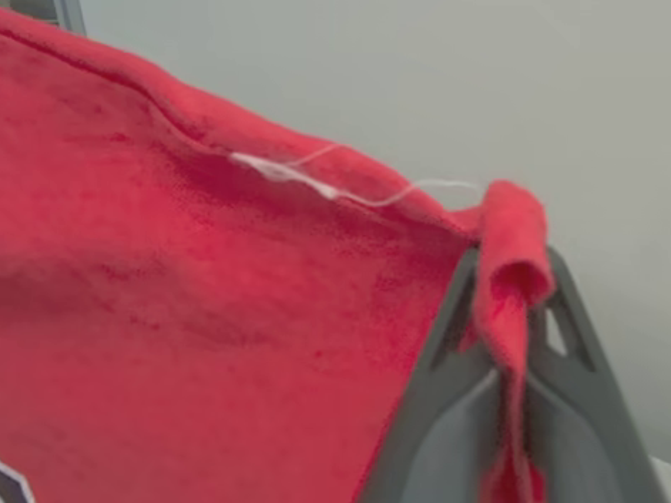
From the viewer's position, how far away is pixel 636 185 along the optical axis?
0.51m

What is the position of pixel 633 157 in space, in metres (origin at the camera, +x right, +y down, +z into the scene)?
(0.223, -0.070, 0.497)

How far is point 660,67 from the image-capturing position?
44.6 cm

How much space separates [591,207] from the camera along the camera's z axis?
54.4 centimetres

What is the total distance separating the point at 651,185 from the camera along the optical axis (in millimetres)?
499

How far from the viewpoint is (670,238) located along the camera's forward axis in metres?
0.51

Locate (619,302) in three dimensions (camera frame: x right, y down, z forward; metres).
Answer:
(0.242, 0.046, 0.576)

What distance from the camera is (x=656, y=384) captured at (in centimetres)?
60.2

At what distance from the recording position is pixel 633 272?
55.2cm

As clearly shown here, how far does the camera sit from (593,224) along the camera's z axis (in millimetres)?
553

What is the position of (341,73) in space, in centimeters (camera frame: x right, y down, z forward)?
(0.5, -16.4, 65.1)

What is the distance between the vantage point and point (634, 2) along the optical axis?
1.432 ft
